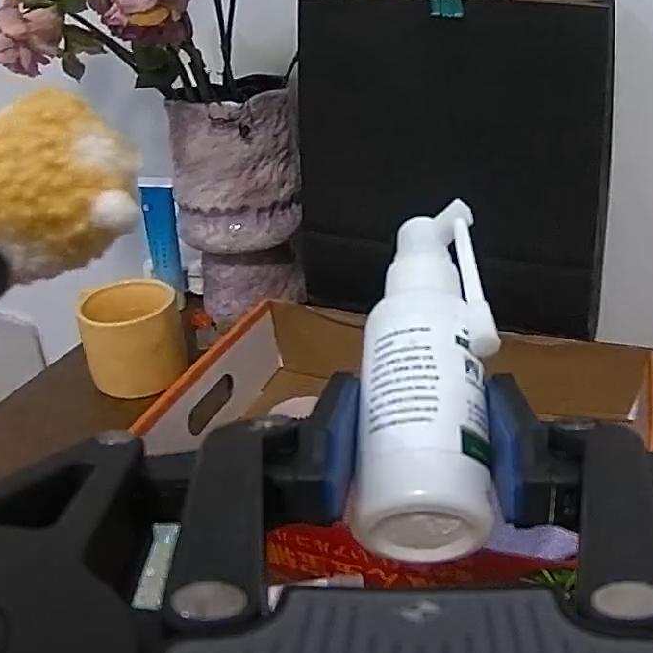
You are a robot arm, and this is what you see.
Should the camera swing right or left to carry the toy away from the centre of the view? Answer: right
A robot ignoring depth compares the image sizes of the white spray bottle at (423, 437) and the toy. Would it overestimate or underestimate the true size of the white spray bottle at (423, 437) relative to the toy? Answer: overestimate
If the screen darkens row by row starting at the bottom, which of the toy or the white spray bottle at (423, 437) goes dark first? Answer: the white spray bottle
Someone directly in front of the camera, looking back at it, wants to face the toy. Should they turn right or left? Answer: right
